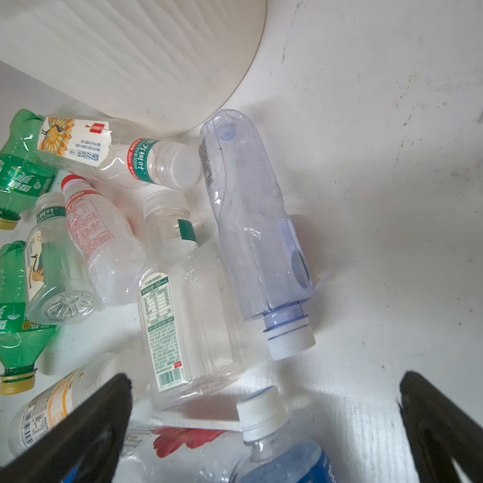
### The white-capped bottle @ 102,148 sits on which side of the fingers, left or right?
Left for the white-capped bottle @ 102,148.

### Distance from the jaw tips to the white-capped bottle @ 102,148 along the approach axis? Roughly is fine.
0.21 meters forward.

### Suppose you drive the end effector forward by 0.05 meters. Would you still come up short of the bluish bottle @ 266,265?
Yes

### To center the gripper's aim on the white-capped bottle @ 102,148, which vertical direction in the camera picture?
Up, in the image.

